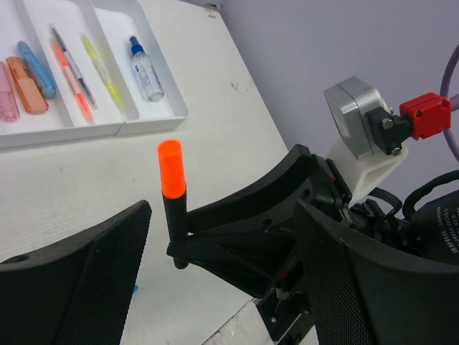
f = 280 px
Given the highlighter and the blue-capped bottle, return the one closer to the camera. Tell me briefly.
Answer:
The highlighter, I think.
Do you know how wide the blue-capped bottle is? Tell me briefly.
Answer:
Maybe 3.4 cm.
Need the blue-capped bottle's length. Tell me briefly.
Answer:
Maybe 13.2 cm.
